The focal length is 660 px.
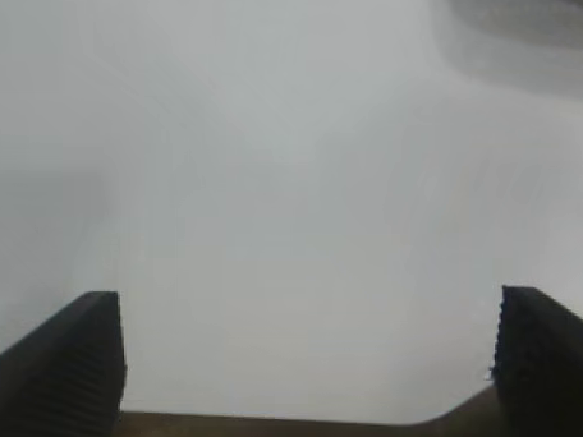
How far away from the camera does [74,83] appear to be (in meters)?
0.335

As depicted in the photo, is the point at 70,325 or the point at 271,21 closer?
the point at 70,325

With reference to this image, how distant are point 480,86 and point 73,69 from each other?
0.682 ft

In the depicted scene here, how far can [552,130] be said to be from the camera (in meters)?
0.330

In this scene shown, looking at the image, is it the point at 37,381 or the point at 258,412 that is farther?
the point at 258,412

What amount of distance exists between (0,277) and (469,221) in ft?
0.729

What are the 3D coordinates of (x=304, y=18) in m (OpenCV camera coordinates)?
(0.007, -0.106, 0.344)

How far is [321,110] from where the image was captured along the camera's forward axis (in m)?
0.333

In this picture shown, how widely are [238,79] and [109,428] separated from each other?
0.242m

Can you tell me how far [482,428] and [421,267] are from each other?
0.075 meters

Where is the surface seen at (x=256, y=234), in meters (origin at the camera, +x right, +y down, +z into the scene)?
(-0.017, 0.008, 0.318)

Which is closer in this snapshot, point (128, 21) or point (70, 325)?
point (70, 325)

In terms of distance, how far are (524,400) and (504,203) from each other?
0.223m

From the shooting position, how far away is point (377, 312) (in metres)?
0.309

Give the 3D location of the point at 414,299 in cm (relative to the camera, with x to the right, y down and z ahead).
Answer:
(5.8, 3.8, 31.0)

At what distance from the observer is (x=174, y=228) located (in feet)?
1.047

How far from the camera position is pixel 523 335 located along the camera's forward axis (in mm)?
110

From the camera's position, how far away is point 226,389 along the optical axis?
0.302m

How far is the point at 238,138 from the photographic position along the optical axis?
0.329 m

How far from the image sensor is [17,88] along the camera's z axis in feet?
1.096

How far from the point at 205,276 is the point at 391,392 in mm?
100
